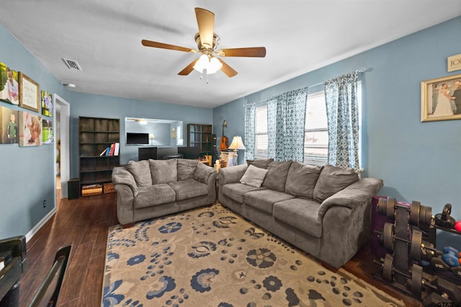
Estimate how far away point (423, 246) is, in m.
1.553
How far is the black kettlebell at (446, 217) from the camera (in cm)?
156.2
